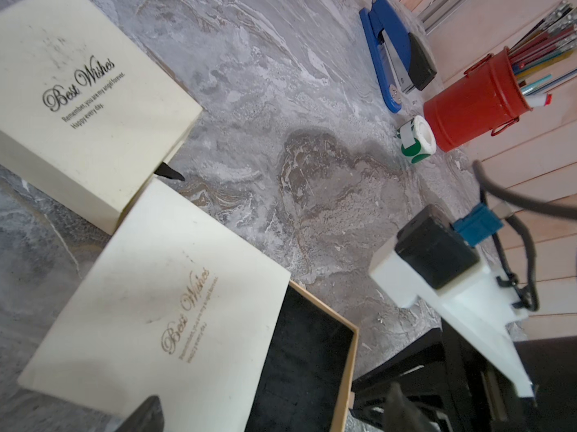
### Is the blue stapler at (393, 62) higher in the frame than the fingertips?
Yes.

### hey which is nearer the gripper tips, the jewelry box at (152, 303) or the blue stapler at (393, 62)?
Looking at the jewelry box at (152, 303) and the blue stapler at (393, 62), the one closer to the robot's fingers is the jewelry box.

